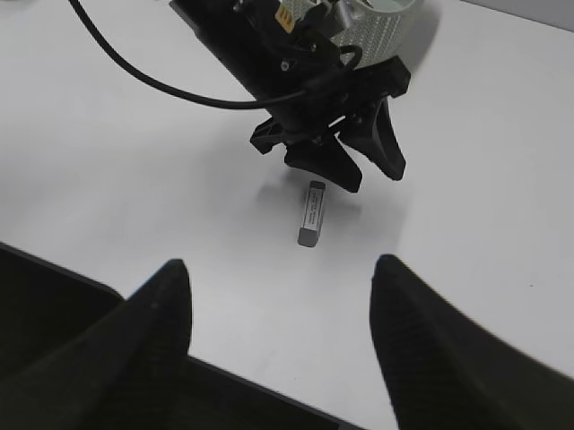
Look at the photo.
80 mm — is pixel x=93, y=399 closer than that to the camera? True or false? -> true
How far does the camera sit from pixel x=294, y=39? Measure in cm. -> I'd say 27.1 cm.
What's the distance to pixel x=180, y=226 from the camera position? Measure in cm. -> 37.9 cm, roughly.
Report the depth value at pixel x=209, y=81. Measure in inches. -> 19.1 in, roughly.
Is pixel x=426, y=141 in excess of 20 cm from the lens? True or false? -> true
